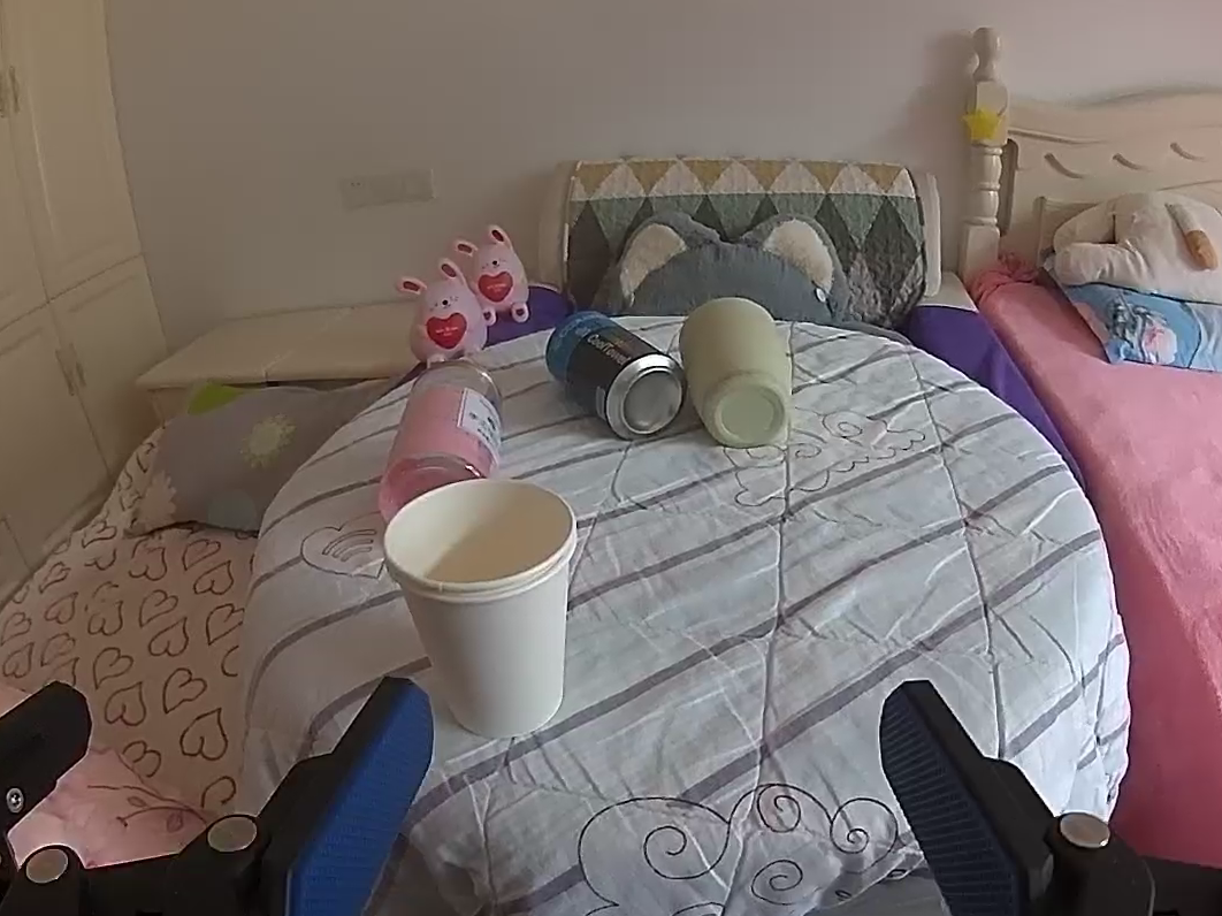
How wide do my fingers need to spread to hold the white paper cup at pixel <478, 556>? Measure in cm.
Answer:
5.9 cm.
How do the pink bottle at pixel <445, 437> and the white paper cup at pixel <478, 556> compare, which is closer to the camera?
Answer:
The white paper cup.
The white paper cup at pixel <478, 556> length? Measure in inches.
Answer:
4.1 in.
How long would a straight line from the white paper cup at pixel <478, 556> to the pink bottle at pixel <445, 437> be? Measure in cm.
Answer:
14.4 cm.
